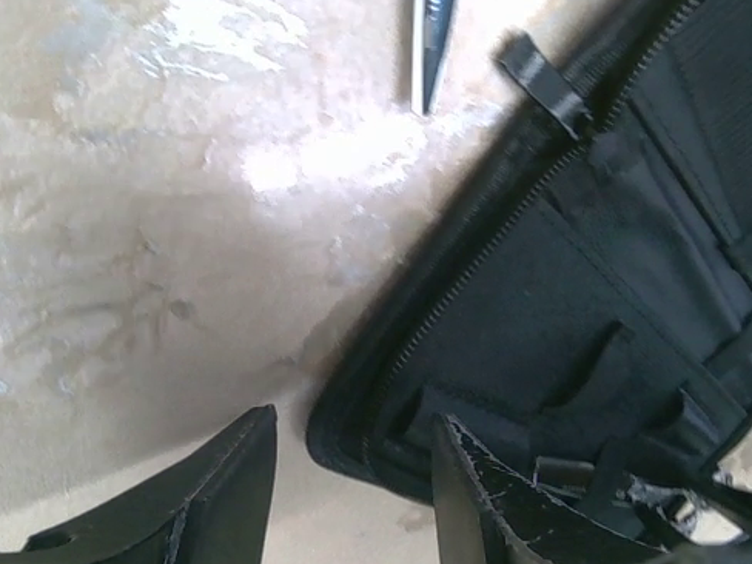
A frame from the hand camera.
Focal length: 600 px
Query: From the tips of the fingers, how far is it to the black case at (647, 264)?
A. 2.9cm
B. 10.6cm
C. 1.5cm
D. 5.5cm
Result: B
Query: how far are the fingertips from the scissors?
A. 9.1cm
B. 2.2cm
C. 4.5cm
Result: A
